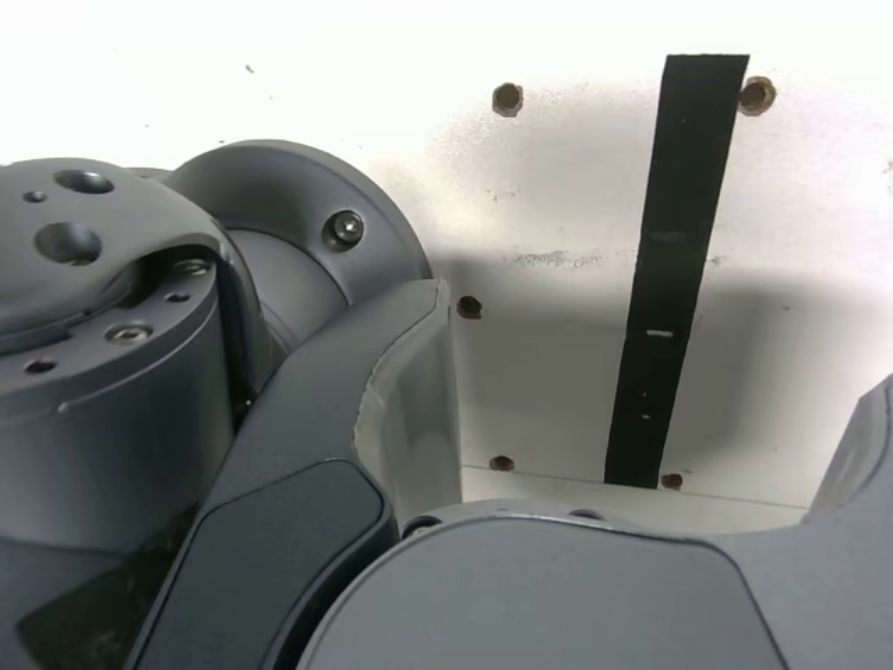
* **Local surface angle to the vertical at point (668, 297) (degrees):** 89
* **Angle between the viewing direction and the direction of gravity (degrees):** 32
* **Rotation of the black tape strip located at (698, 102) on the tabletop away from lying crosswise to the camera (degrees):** 88
